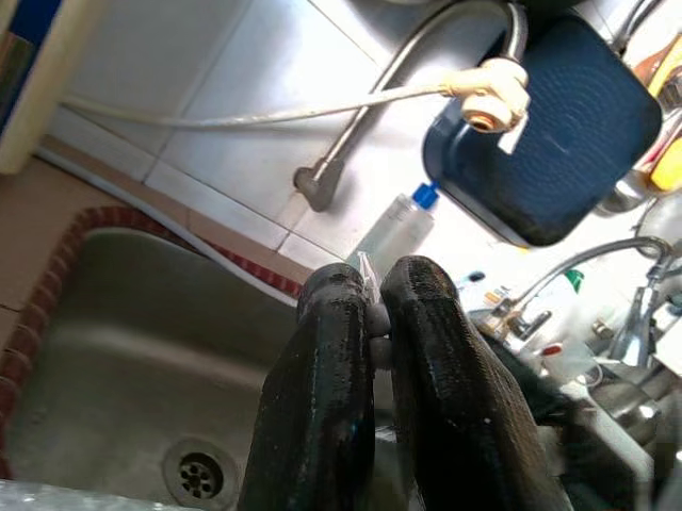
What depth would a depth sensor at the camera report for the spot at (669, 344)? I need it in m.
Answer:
0.778
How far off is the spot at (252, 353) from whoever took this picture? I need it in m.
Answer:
0.561
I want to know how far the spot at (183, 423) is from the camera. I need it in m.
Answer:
0.471
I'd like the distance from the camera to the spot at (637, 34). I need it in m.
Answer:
0.607
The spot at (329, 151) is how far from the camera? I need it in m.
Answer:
0.534
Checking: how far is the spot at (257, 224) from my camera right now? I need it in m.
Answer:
0.573
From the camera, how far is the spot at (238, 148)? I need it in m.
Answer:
0.514
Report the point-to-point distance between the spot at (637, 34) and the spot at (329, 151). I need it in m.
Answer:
0.482
